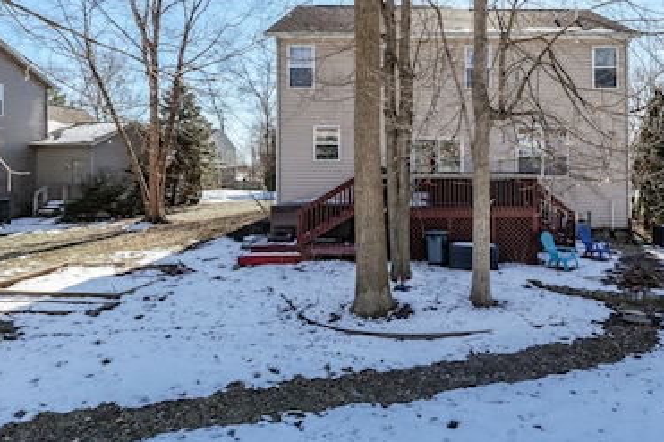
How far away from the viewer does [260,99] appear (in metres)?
25.6

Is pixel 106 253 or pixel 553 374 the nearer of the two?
pixel 553 374

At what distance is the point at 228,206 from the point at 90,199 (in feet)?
23.0

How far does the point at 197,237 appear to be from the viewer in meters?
14.5

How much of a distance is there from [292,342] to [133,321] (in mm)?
2286

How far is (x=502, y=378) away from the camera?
4.85 m

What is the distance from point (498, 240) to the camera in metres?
10.2

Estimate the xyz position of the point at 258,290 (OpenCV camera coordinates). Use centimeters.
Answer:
(-110, 110, 824)

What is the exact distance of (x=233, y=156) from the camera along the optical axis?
202 ft

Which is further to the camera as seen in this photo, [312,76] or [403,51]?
[312,76]

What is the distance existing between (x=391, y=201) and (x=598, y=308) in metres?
3.75

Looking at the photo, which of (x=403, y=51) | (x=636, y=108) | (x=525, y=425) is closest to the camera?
(x=525, y=425)

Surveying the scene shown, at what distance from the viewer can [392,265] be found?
8244 mm

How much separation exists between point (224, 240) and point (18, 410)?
8830mm

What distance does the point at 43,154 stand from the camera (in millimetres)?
21833

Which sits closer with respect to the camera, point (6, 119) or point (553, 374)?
point (553, 374)

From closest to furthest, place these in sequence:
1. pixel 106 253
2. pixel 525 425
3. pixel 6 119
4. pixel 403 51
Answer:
pixel 525 425
pixel 403 51
pixel 106 253
pixel 6 119

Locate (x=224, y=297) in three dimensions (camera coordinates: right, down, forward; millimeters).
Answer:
(-1552, 1150, 7906)

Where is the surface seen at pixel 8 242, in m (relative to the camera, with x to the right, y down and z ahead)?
(-8.17, 0.49, 14.29)

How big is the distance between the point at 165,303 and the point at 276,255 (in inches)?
113

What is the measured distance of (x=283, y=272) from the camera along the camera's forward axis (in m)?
9.37

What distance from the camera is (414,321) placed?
21.3 feet

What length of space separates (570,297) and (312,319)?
13.5 ft
